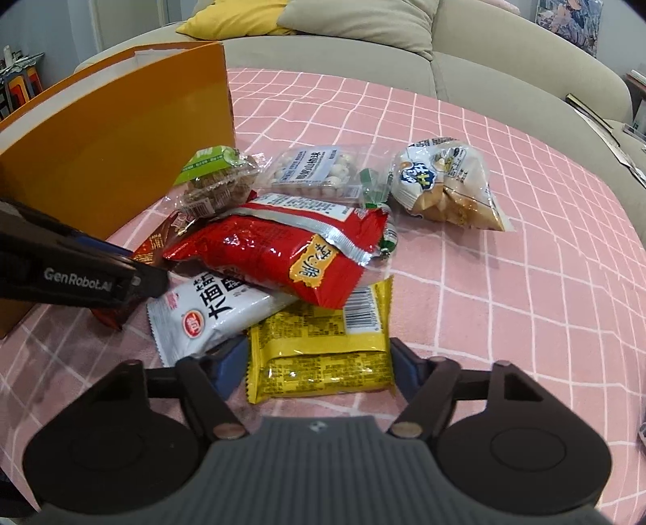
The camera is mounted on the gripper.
### In this image, which is closer: the red bag at [274, 246] or the beige sofa at [484, 60]?
red bag

### The surface at [325, 36] from the beige sofa at [484, 60], distance (centimeters)? Digits only.
57.7

### Find the distance between the yellow packet at [318, 339] and the camera. (in centimeters) Digits only.
14.7

### How far off is the white packet at [213, 311] from whoever took this picture (centimeters)? Digits only.
15.5

### What depth does the camera see the surface at [204, 109] at (centimeters)? Digits only.
21.4

